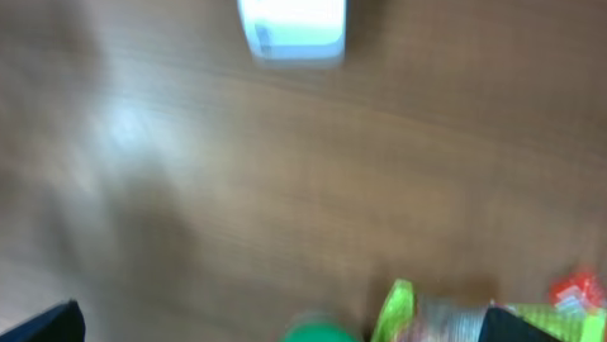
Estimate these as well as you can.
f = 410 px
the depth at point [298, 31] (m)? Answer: 0.358 m
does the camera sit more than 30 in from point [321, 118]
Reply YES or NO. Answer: NO
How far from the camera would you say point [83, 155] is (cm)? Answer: 39.6 cm
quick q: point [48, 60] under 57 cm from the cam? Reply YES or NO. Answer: YES
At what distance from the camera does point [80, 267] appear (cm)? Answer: 37.4 cm
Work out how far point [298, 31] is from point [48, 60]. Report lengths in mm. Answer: 273 mm
